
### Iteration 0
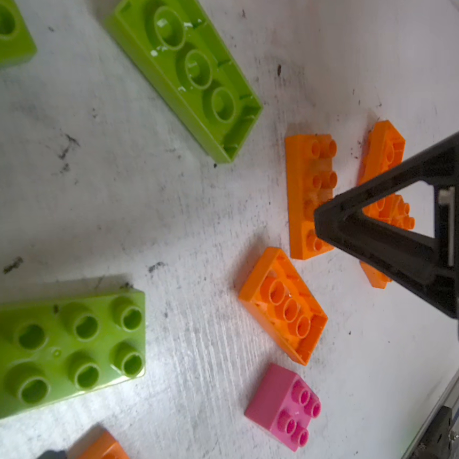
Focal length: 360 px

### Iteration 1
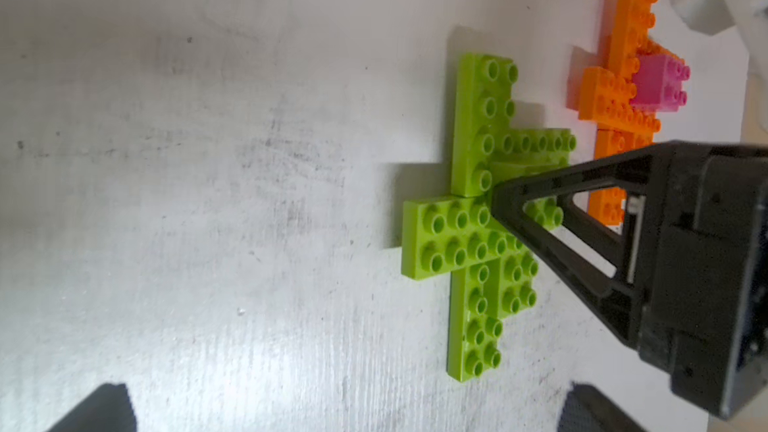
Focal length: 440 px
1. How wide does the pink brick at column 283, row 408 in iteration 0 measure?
~4 centimetres
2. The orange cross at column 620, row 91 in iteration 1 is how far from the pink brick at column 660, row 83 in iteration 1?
~3 centimetres
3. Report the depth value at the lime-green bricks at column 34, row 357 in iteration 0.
~11 centimetres
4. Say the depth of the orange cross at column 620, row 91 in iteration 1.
~29 centimetres
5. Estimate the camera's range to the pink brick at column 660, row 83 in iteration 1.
~29 centimetres
